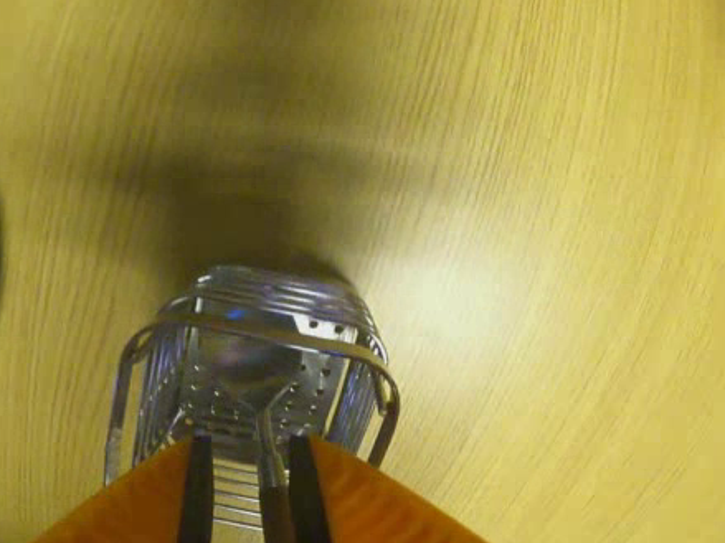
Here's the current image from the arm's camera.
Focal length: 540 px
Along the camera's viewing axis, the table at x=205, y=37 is 8.1 inches out.
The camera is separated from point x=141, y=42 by 8.0 inches.
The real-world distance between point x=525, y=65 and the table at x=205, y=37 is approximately 5.5 inches.
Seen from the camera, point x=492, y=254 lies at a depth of 9.2 inches.
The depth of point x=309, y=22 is 8.1 inches.
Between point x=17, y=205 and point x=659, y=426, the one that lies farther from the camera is point x=659, y=426.
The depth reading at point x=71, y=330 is 9.2 inches.
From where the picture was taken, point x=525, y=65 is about 8.5 inches away.
